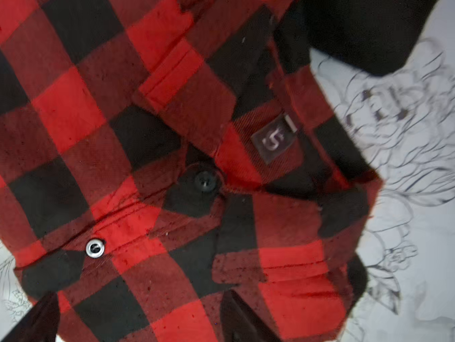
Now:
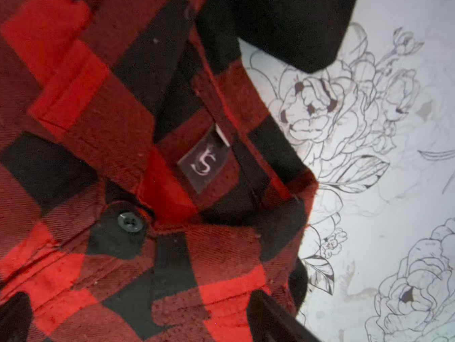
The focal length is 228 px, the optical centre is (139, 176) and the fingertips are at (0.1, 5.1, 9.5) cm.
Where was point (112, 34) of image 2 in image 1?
[209, 35]
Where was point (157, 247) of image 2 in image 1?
[226, 205]
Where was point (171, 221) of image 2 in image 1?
[240, 185]
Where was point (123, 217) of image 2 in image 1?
[199, 176]
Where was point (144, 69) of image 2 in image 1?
[231, 60]
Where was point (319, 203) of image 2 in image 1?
[384, 210]
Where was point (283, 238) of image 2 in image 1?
[344, 220]
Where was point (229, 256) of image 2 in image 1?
[290, 223]
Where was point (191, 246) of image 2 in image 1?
[256, 208]
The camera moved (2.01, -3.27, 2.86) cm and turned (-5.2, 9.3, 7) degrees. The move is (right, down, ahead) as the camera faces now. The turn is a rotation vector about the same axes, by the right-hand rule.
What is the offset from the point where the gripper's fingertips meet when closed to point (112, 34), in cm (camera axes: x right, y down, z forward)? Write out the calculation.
In image 1: (209, 35)
Lens distortion: small
Corrected for the turn = (209, 35) rotated by (5.2, -9.3, -7) degrees = (154, 4)
Shift in x = 154 − 112 = 42 px
Pixels from centre = 154 − 139 = 15 px
Depth = (focal length × move right − pixels from centre × move ahead) / shift = (228 × 2.01 − 15 × 2.86) / 42 = (458.28 − 42.9) / 42 = 415.38 / 42 = 9.9 cm
Right of the camera ≈ -1.1 cm
Down from the camera ≈ -5.8 cm
Offset = (right, down, depth) − fingertips = (-1.1, -5.8, 9.9) − (0.1, 5.1, 9.5) = (-1.2, -10.9, 0.4) cm
Would the fingertips close on that exact spot? no
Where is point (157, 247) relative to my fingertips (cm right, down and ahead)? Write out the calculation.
In image 1: (226, 205)
Lens distortion: small
Corrected for the turn = (226, 205) rotated by (5.2, -9.3, -7) degrees = (187, 175)
Shift in y = 175 − 247 = -72 px
Pixels from centre = 175 − 176 = -1 px
Depth = (focal length × move down − pixels from centre × move ahead) / shift = (228 × (-3.27) − (-1) × 2.86) / (-72) = (-745.56 − (-2.86)) / (-72) = -742.7 / (-72) = 10.3 cm
Right of the camera ≈ 0.8 cm
Down from the camera ≈ 3.0 cm
Offset = (right, down, depth) − fingertips = (0.8, 3.0, 10.3) − (0.1, 5.1, 9.5) = (0.7, -2.1, 0.8) cm
Would the fingertips close on that exact spot? no
